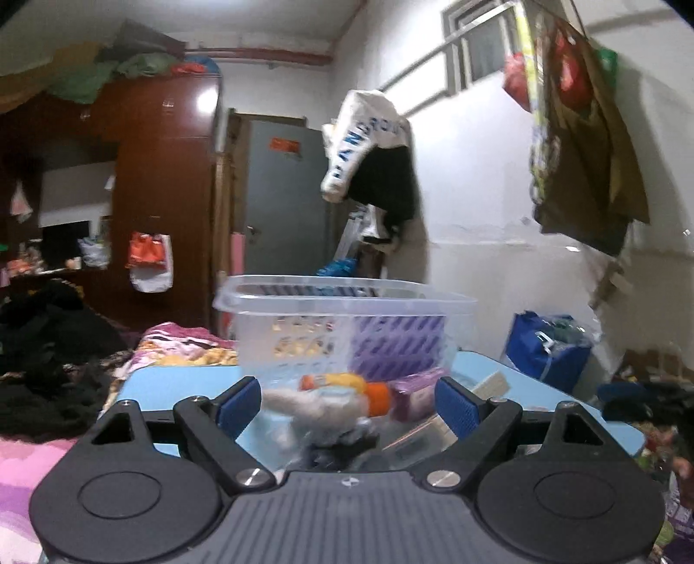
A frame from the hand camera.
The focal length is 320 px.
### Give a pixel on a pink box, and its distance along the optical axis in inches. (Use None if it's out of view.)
(412, 395), 11.2 inches

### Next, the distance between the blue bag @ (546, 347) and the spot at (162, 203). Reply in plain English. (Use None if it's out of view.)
I get 96.8 inches.

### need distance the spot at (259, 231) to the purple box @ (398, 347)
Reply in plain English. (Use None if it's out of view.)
99.3 inches

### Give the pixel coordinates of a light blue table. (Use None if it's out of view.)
(173, 386)

